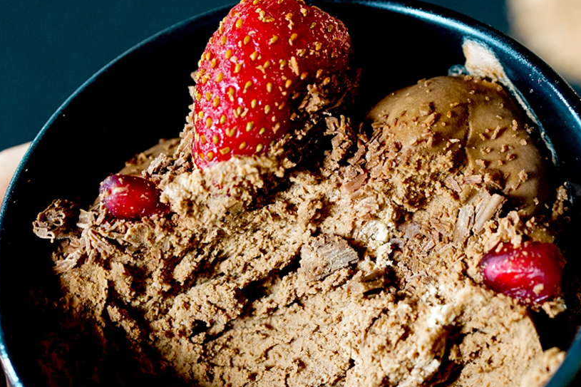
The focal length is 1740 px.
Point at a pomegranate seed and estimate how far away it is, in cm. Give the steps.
Pixel: (525, 272)
Edges: (480, 268), (561, 273)
Size in the image = sqrt((561 - 480)^2 + (273 - 268)^2) = 81 px
Physical size ≈ 1.1 cm
Depth = focal length * physical size / size in the image = 1740 * 1.1 / 81 = 23.6 cm
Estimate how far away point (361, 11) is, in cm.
26.3
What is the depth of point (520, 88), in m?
0.26
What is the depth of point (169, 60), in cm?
26.5
